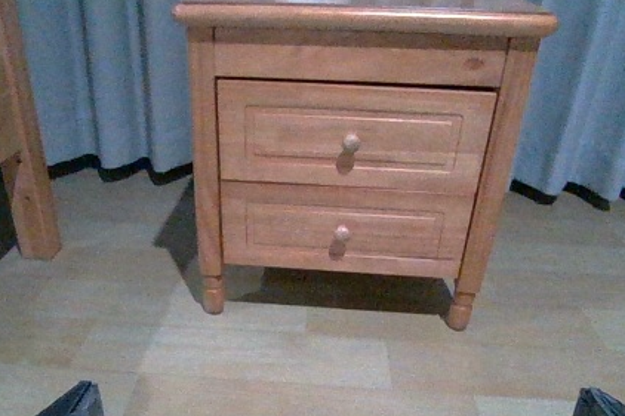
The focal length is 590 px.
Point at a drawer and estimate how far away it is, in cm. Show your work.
Position in the image: (291, 133)
Opposite edges: (220, 131), (485, 143)
Span in pixels = sqrt((485 - 220)^2 + (143 - 131)^2) = 265 px
Actual span: about 35.9 cm
Depth = focal length * actual span / span in pixels = 590 * 35.9 / 265 = 79.9 cm
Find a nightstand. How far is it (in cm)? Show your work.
Position in the image: (360, 108)
Opposite edges: (195, 139), (511, 160)
Span in pixels = sqrt((511 - 195)^2 + (160 - 139)^2) = 317 px
Actual span: about 43.0 cm
Depth = focal length * actual span / span in pixels = 590 * 43.0 / 317 = 80.0 cm
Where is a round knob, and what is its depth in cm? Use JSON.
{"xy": [350, 142], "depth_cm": 80.3}
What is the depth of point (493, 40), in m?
0.719
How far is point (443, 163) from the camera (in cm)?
81.1
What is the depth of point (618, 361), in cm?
90.4
